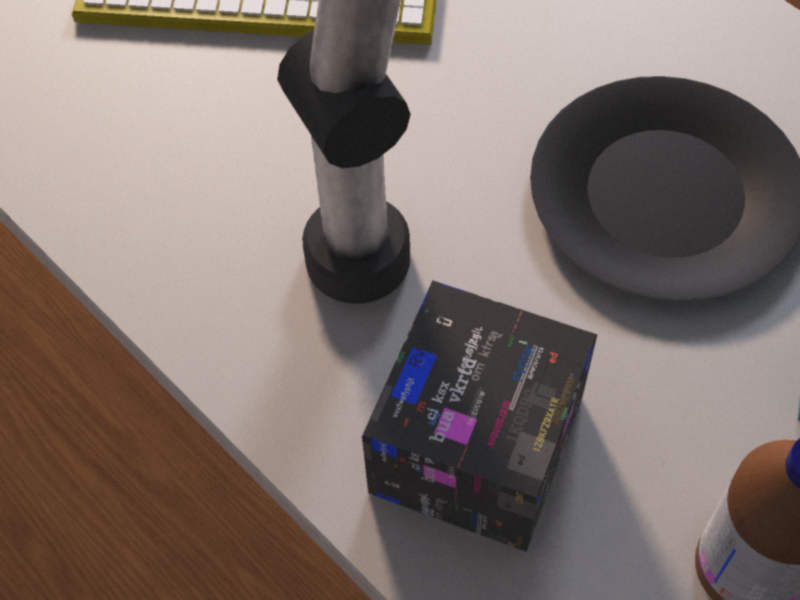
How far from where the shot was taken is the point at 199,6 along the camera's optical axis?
1.036 m

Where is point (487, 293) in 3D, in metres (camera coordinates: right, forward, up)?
(0.064, 0.909, 0.005)

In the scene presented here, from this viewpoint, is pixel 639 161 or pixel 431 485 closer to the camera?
pixel 431 485

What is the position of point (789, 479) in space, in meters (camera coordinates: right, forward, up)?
(0.208, 0.669, -0.096)

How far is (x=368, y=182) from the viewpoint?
810 millimetres

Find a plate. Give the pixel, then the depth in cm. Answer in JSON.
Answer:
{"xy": [668, 188], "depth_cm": 94.8}

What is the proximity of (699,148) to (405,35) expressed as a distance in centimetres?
25.4

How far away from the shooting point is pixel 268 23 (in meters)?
1.029

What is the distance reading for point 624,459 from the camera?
0.841 m

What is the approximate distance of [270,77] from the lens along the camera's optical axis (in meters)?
1.017

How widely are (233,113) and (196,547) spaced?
89.2 centimetres

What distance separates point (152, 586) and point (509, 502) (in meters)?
1.067

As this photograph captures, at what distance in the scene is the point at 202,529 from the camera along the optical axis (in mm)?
1741

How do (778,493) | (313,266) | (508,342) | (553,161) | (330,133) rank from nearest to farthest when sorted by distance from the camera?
(778,493) < (330,133) < (508,342) < (313,266) < (553,161)

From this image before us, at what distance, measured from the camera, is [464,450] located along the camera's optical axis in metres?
0.746

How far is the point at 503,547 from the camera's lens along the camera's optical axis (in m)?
0.811

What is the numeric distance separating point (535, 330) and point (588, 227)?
6.56 inches

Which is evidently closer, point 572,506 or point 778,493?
point 778,493
